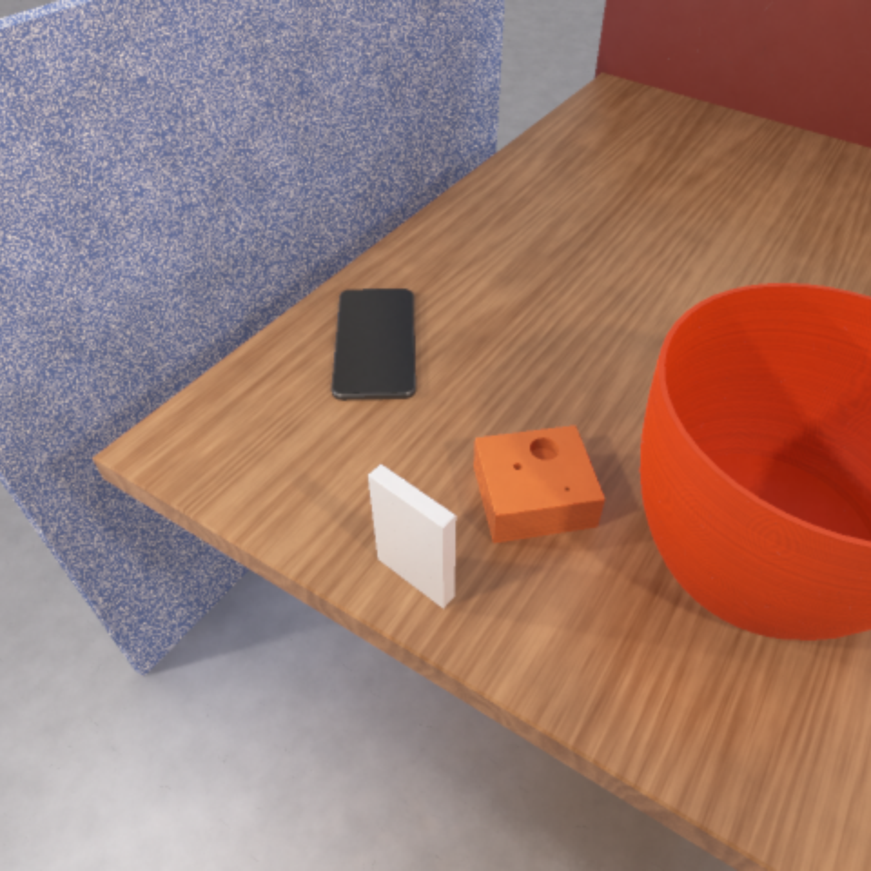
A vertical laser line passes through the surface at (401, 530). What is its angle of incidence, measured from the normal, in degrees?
90 degrees.
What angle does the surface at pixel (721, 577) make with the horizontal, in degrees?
81 degrees.
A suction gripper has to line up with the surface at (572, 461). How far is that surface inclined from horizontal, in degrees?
0 degrees.
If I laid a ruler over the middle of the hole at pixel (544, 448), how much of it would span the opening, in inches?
1 in.
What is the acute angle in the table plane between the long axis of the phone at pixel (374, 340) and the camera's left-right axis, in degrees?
88 degrees.
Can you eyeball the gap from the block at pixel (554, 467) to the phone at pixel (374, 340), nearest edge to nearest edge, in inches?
4 in.
